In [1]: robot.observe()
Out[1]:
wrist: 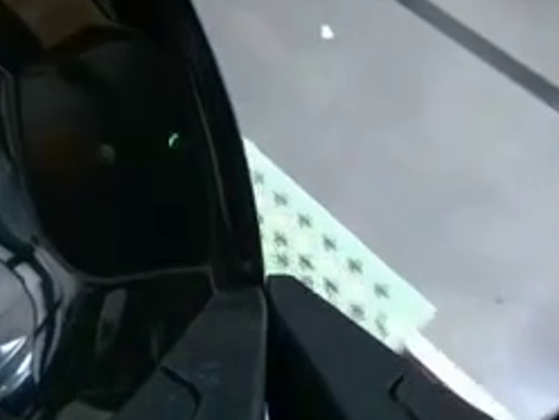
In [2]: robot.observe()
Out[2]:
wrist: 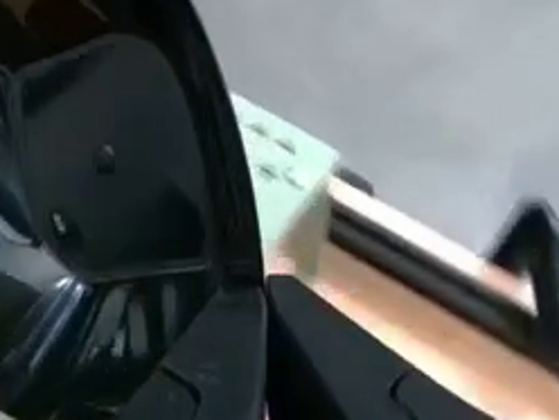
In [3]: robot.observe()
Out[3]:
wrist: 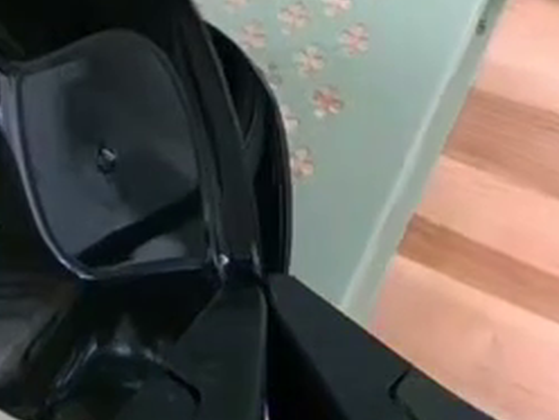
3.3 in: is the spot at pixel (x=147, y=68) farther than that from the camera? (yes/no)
yes

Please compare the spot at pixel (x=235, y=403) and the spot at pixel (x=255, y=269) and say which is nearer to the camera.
spot at pixel (x=235, y=403)

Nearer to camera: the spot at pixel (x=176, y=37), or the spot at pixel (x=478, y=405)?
spot at pixel (x=176, y=37)

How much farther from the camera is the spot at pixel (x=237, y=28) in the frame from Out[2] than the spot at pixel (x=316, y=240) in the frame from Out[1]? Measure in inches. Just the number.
54.2

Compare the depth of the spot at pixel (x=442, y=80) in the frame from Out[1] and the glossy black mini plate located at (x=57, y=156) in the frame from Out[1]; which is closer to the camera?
glossy black mini plate located at (x=57, y=156) in the frame from Out[1]

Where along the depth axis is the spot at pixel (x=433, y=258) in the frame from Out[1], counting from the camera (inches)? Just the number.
62.1

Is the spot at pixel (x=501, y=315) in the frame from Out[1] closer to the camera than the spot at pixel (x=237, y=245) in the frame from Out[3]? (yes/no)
no

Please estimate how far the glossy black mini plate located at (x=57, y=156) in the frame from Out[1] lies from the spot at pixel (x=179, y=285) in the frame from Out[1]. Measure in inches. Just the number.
1.5

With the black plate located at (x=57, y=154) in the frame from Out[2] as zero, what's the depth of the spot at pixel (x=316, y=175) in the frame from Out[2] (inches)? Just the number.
7.7

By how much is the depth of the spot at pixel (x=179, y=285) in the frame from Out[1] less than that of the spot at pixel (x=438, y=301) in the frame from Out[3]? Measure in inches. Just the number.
6.7

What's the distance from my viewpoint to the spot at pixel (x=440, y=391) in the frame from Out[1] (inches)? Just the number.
2.8

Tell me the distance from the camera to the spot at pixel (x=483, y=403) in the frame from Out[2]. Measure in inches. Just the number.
16.8

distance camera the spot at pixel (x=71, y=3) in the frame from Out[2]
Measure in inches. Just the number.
5.2

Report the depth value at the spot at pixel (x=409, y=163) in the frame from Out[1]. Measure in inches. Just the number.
67.6

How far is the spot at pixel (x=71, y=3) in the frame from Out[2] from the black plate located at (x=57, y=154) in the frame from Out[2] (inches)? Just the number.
1.1

